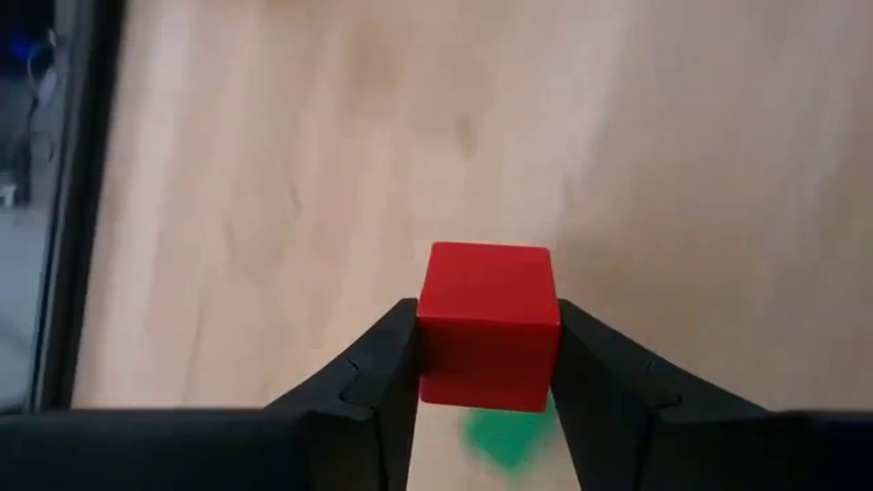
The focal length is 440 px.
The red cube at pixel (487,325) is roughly 1.1 inches across.
